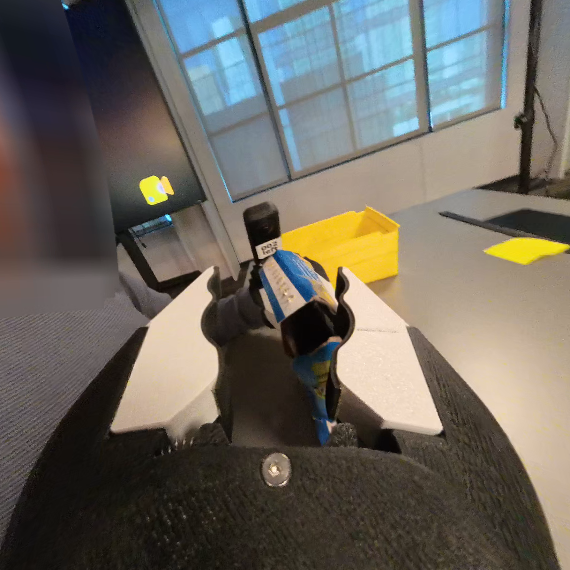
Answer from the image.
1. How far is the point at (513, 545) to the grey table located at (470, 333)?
about 34.9 centimeters
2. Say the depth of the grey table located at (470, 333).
about 33.2 centimeters
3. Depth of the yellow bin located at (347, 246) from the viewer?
about 47.7 centimeters
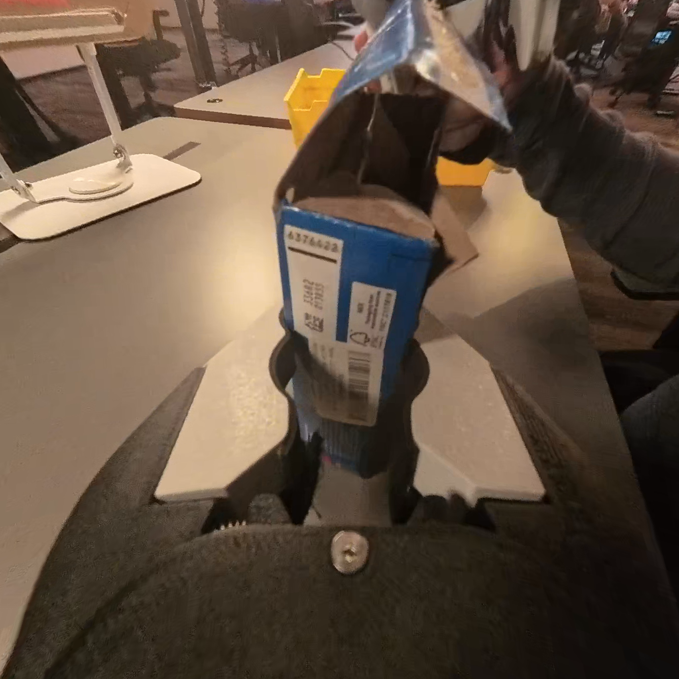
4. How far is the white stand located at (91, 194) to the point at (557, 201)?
about 54.4 centimeters
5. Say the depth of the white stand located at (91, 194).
about 42.2 centimeters
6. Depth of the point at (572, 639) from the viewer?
about 4.1 centimeters
